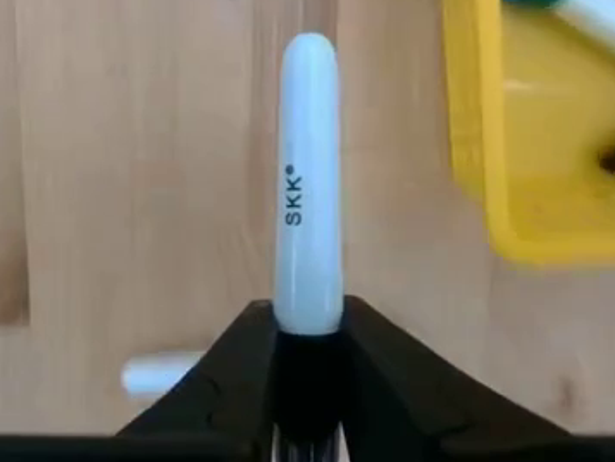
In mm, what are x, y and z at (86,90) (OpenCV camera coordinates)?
(-65, -41, 158)

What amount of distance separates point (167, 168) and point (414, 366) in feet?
0.355

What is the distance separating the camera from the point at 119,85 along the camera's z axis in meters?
0.159

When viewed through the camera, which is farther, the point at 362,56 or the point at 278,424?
the point at 362,56

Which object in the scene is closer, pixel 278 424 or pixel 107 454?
pixel 107 454

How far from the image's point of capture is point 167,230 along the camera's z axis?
0.165 meters

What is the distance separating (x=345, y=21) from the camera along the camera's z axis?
16.2 centimetres

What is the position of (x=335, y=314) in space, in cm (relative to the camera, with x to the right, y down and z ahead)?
(0.4, 1.3, 9.1)

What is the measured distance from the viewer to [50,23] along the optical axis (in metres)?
0.154

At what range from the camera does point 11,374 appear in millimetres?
166

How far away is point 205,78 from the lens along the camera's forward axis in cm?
16.1

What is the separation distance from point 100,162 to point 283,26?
66 millimetres

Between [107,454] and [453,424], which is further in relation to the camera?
[453,424]

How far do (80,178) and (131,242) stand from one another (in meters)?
0.024

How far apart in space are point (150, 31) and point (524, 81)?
108 millimetres

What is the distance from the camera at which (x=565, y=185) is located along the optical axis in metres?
0.172

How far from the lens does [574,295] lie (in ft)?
0.587

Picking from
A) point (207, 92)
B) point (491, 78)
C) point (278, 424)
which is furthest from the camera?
point (207, 92)

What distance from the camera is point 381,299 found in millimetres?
174

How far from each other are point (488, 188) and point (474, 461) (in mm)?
76

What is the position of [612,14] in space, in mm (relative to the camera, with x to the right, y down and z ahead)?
(82, -59, 161)

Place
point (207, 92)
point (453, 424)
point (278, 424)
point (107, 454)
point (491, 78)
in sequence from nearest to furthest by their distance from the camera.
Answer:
point (107, 454) < point (453, 424) < point (278, 424) < point (491, 78) < point (207, 92)

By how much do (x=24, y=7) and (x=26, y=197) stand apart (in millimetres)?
55
